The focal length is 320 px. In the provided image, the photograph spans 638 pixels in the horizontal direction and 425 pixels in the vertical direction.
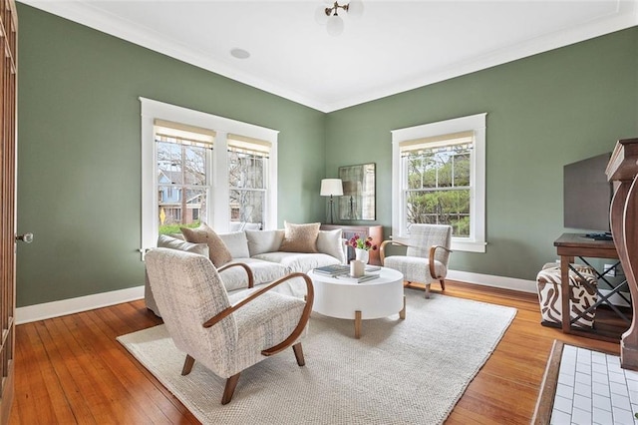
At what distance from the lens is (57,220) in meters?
3.19

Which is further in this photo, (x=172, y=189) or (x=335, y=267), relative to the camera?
(x=172, y=189)

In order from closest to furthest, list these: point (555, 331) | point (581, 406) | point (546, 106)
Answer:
point (581, 406) → point (555, 331) → point (546, 106)

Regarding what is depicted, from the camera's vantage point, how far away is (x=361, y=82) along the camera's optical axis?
16.9 feet

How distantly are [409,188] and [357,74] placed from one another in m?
1.95

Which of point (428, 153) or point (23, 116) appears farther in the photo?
point (428, 153)

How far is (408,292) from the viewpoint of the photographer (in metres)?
3.98

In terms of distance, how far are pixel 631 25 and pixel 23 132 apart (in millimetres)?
6261

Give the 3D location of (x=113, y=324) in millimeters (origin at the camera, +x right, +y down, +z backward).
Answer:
(-1918, 1045, -2967)

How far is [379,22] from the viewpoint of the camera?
3.50 meters

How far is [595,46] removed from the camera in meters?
3.59

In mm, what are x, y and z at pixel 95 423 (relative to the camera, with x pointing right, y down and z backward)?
(-1143, 1077, -1626)

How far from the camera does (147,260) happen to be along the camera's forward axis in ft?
6.36

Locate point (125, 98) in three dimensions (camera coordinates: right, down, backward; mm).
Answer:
(-2224, -1310, -3652)

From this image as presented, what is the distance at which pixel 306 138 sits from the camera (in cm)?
596

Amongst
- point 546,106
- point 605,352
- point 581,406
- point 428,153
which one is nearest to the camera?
point 581,406

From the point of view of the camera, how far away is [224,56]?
4.31 meters

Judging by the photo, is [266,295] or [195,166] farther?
[195,166]

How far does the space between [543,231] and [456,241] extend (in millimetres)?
1065

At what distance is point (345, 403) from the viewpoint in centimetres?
174

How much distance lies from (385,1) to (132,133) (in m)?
3.12

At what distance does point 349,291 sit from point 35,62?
3680mm

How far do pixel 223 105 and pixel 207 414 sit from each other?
4.05m
